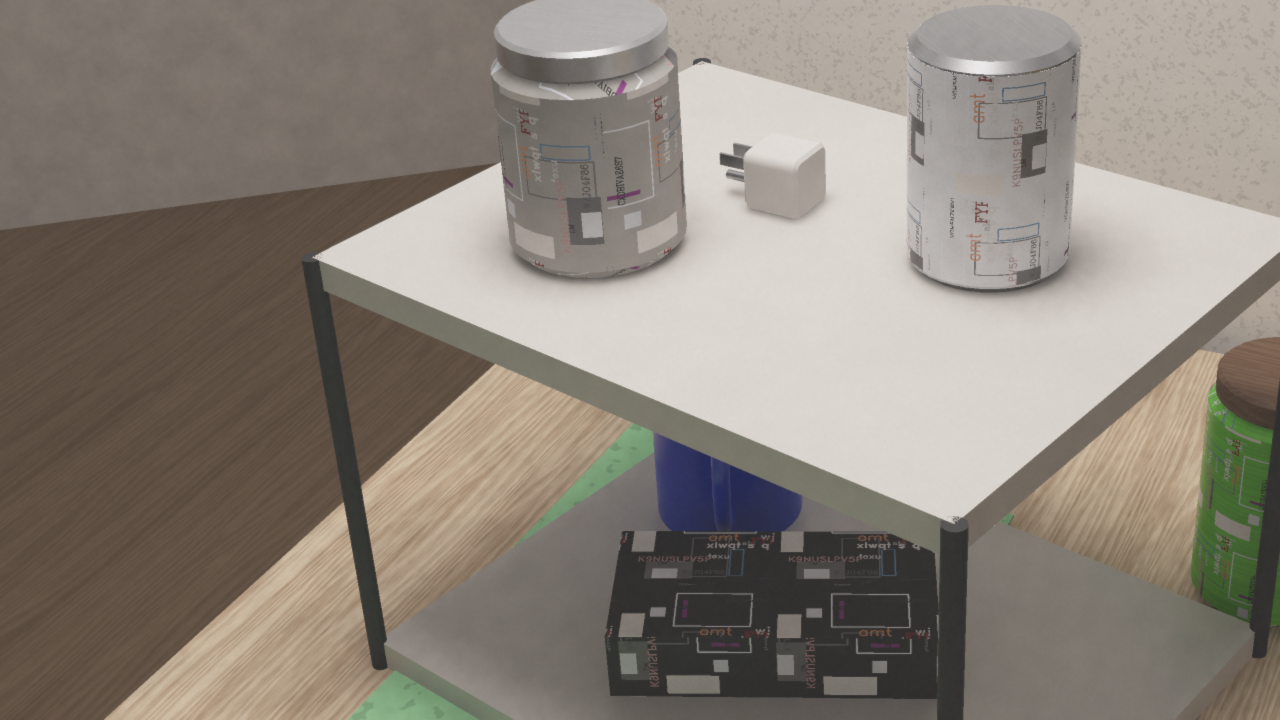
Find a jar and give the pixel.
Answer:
(589, 135)

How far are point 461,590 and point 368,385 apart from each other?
6.398 feet

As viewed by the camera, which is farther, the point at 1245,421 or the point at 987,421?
the point at 1245,421

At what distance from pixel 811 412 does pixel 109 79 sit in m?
2.922

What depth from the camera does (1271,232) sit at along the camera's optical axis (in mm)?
894

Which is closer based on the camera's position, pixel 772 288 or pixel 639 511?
pixel 772 288

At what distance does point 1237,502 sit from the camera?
101.0cm

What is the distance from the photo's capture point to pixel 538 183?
875 mm

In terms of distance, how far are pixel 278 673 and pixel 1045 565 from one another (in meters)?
0.429

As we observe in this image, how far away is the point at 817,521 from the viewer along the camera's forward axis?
3.690 feet

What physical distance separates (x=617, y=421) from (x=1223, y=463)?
0.408 m

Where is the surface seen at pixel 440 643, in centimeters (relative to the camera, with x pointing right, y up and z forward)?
(-10.8, -15.4, 105.1)

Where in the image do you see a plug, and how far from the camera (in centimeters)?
(779,174), 92.5 centimeters

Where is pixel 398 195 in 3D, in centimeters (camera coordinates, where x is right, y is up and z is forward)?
(-44.9, 30.6, 359.5)

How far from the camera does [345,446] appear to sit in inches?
38.81

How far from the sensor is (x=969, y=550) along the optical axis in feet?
3.580

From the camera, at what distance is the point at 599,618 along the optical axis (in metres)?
1.060

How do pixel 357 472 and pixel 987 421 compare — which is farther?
pixel 357 472

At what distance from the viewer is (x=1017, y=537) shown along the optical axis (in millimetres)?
1099
